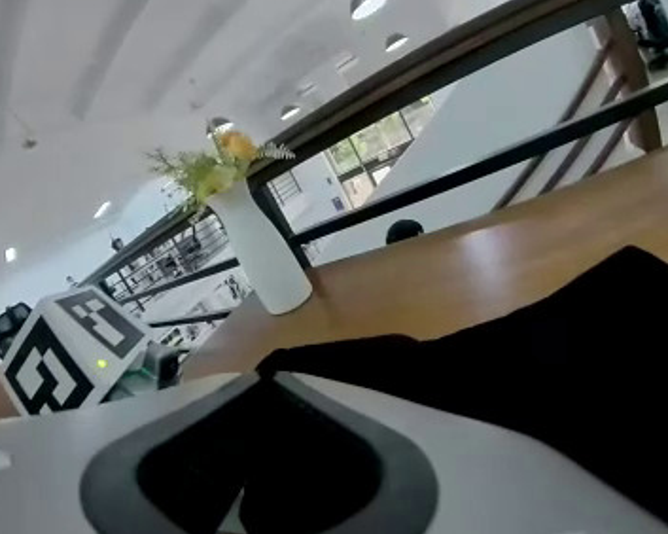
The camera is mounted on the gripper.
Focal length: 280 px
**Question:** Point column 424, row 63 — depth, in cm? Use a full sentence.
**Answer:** Along the camera's viewing axis, point column 424, row 63 is 42.0 cm out.

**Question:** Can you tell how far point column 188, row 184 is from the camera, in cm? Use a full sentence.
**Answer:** Point column 188, row 184 has a depth from the camera of 41.2 cm.

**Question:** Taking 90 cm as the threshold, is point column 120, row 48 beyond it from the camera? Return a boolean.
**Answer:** true

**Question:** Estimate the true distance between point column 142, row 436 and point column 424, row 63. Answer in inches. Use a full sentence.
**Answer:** Measured in 3D, the distance from point column 142, row 436 to point column 424, row 63 is 22.3 in.

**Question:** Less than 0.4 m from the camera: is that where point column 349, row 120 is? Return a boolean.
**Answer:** false

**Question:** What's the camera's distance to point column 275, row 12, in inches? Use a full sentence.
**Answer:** The z-distance from the camera to point column 275, row 12 is 116.1 in.

